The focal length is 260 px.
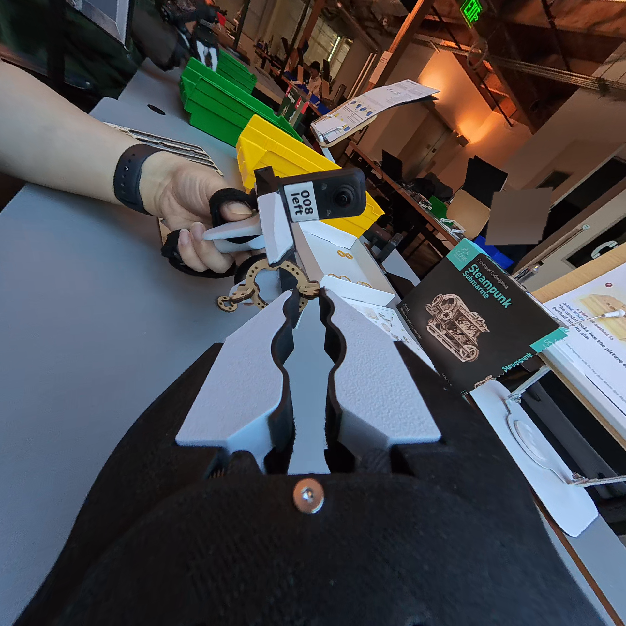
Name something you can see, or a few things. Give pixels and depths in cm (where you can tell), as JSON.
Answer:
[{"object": "white parts box", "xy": [342, 267], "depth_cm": 52.1}, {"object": "ring", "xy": [252, 272]}, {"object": "small wooden disc", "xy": [226, 304]}, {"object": "black model box", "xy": [474, 321], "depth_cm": 40.2}]

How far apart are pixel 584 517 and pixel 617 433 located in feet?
0.55

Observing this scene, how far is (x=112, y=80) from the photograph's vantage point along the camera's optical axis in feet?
2.39

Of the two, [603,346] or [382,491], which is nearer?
[382,491]

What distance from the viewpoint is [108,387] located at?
18.2 centimetres

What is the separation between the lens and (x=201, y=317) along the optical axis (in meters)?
0.26

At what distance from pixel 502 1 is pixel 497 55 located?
68.7cm

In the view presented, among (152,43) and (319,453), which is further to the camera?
(152,43)

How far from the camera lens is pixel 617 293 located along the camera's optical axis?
355 millimetres

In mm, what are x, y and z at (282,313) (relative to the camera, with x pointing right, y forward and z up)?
(-13, 111, 0)

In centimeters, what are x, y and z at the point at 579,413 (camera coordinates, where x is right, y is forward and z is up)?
(98.7, 97.4, -37.2)

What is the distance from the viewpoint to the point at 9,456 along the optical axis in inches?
5.42

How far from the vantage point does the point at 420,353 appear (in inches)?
17.06

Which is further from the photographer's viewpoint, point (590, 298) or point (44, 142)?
point (590, 298)

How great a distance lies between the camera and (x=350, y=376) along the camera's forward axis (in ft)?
0.27

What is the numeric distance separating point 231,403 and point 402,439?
0.05m

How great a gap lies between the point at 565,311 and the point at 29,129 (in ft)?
2.12

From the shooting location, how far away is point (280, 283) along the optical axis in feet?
0.68
